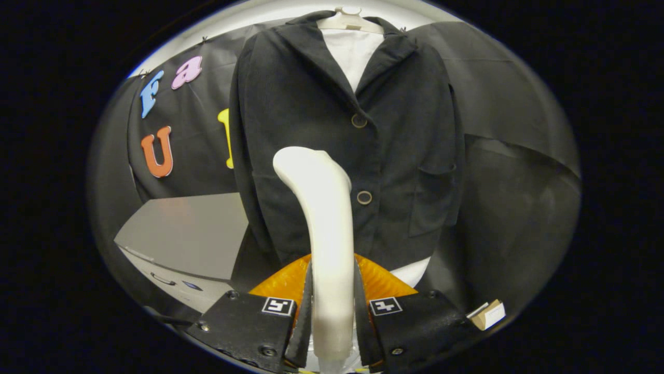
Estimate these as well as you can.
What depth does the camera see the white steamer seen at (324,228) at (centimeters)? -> It's 11.8 centimeters away.
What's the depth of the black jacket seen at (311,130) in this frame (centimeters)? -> 20.7 centimeters or so.
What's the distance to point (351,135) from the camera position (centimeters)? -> Depth: 21.7 centimeters.
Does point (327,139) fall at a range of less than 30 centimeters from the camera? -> Yep.
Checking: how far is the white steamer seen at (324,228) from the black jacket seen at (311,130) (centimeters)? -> Estimated: 15.4 centimeters.
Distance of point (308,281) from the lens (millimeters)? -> About 97 millimeters.
